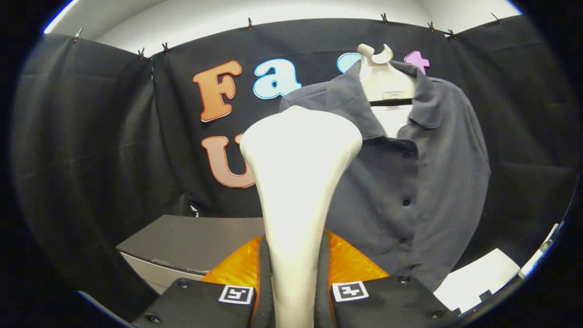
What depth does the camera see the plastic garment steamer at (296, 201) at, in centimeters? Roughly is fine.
12 cm.
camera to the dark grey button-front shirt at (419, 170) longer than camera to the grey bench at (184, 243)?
no
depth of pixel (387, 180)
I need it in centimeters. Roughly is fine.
It's 31 cm away.
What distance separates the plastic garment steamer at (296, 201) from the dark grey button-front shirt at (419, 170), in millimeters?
They're about 286 mm apart.
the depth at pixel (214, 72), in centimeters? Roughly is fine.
Estimated at 89 cm.
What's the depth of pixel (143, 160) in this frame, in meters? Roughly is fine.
About 0.84 m from the camera.
